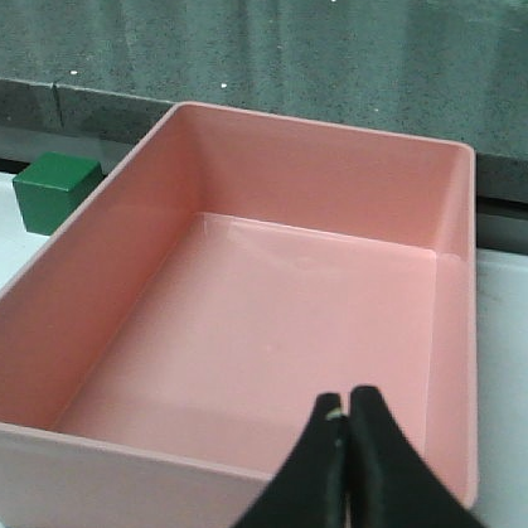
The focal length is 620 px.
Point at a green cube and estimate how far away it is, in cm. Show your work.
Pixel: (52, 187)
Edges: (23, 215), (81, 157)
Size in pixels = √((81 − 23)² + (215 − 157)²) = 82 px
Real size ≈ 6.6 cm
Depth = focal length × real size / size in pixels = 620 × 6.6 / 82 = 49.9 cm
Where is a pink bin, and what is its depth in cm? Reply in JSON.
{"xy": [262, 262], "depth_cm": 50.4}
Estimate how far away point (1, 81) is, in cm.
53.1
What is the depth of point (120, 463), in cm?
25.6
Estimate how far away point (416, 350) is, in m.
0.44
